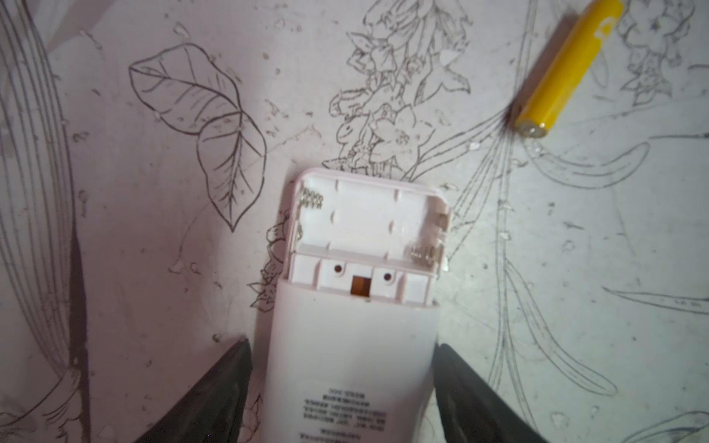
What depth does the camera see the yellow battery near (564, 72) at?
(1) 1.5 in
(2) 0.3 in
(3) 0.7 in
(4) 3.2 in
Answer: (4)
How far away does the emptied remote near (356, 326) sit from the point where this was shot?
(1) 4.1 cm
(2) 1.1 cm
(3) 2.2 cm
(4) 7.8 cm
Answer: (4)
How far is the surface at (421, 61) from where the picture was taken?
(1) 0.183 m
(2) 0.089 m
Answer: (2)
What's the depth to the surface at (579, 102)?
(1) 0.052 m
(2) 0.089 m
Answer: (2)
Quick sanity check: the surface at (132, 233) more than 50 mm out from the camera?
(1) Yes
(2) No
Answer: (1)
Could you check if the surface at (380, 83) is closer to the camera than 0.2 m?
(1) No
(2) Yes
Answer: (2)
